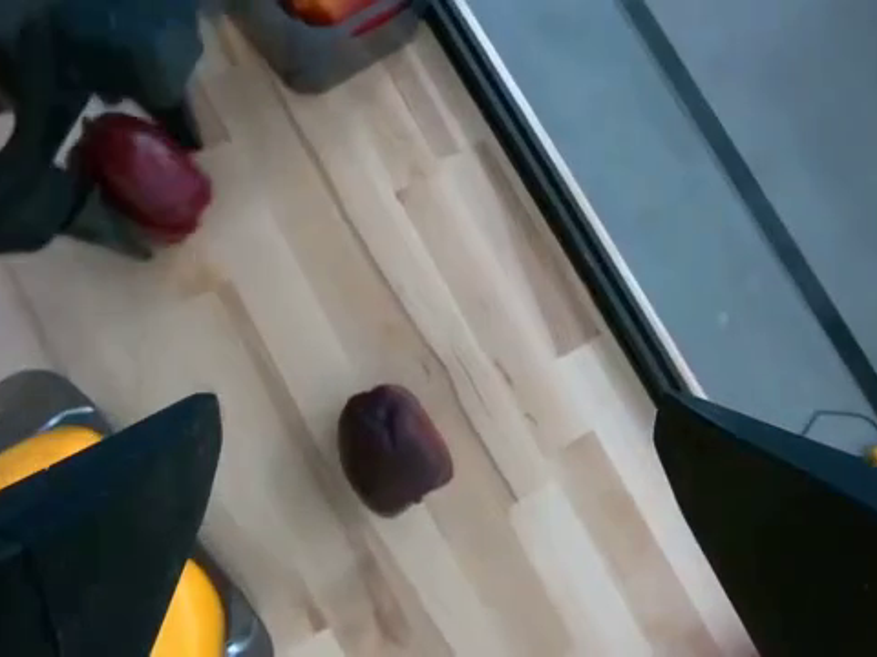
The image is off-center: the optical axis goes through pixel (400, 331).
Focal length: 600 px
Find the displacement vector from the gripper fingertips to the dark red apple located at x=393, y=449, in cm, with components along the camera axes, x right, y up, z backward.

-1.3, -5.1, -22.8

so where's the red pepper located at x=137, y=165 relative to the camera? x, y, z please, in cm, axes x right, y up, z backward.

-13.1, 8.2, -29.8

